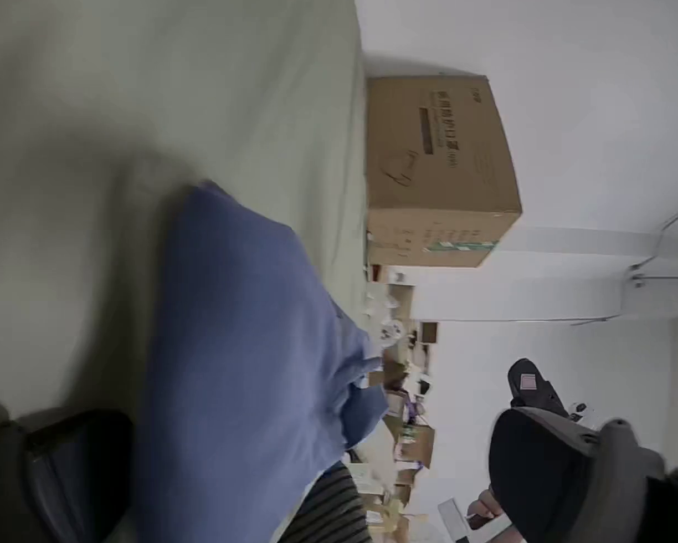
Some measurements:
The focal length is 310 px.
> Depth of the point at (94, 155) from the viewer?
5.9 centimetres
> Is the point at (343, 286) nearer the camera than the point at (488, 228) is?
Yes
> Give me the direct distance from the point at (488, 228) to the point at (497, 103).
64.4 centimetres
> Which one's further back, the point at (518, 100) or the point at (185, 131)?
The point at (518, 100)
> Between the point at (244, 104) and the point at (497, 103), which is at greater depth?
The point at (497, 103)
